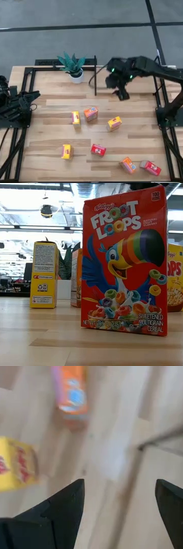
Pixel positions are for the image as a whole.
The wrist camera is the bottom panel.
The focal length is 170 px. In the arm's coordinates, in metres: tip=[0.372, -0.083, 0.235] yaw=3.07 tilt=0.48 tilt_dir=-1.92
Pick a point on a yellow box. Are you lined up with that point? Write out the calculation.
Yellow box: pixel (7, 465)
Going straight down, the gripper lands at: (93, 478)
Error right in the picture ≈ -0.122 m
Error up in the picture ≈ 0.019 m
Picture right, in the arm's axes = (cos(yaw), sin(yaw)) = (cos(3.07), sin(3.07)) = (-0.997, 0.072)
Picture up, in the arm's axes = (-sin(yaw), cos(yaw)) = (-0.072, -0.997)
Move = error right * picture right + error up * picture up = -0.122 * (-0.997, 0.072) + 0.019 * (-0.072, -0.997) = (0.120, -0.028) m
New position = tip + move = (0.372, -0.083) + (0.120, -0.028) = (0.492, -0.111) m
Distance to move = sqrt(0.120^2 + (-0.028)^2) = 0.123 m
Lined up (within 0.02 m)? 0.123 >= 0.02, so no
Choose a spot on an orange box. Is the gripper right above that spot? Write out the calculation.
Orange box: pixel (70, 393)
Going straight down, the gripper lands at: (93, 478)
Error right in the picture ≈ -0.042 m
Error up in the picture ≈ 0.120 m
Picture right, in the arm's axes = (cos(yaw), sin(yaw)) = (cos(3.07), sin(3.07)) = (-0.997, 0.072)
Picture up, in the arm's axes = (-sin(yaw), cos(yaw)) = (-0.072, -0.997)
Move = error right * picture right + error up * picture up = -0.042 * (-0.997, 0.072) + 0.120 * (-0.072, -0.997) = (0.033, -0.123) m
New position = tip + move = (0.372, -0.083) + (0.033, -0.123) = (0.405, -0.206) m
Distance to move = sqrt(0.033^2 + (-0.123)^2) = 0.127 m
Lined up (within 0.02 m)? 0.127 >= 0.02, so no
